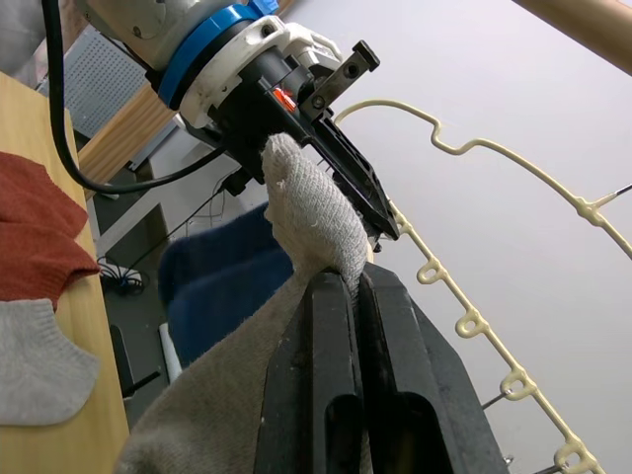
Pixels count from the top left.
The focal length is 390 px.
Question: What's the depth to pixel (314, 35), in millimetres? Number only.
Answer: 190

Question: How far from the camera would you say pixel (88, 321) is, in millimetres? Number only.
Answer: 322

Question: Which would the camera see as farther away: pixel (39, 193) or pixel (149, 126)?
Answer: pixel (149, 126)

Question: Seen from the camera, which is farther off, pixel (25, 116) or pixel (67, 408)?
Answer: pixel (25, 116)

